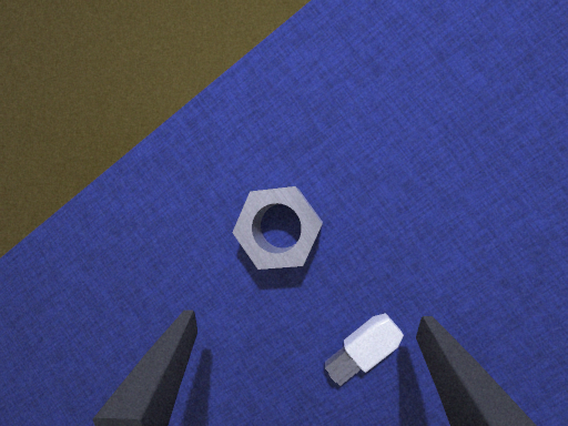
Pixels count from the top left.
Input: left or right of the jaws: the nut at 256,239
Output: Left
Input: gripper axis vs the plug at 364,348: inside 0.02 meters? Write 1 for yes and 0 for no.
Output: 0
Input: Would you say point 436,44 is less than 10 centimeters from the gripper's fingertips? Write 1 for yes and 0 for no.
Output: 0
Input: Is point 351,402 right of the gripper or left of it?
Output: Right
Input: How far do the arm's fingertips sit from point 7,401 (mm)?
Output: 211 millimeters
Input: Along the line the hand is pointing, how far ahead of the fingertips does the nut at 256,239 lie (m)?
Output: 0.035 meters
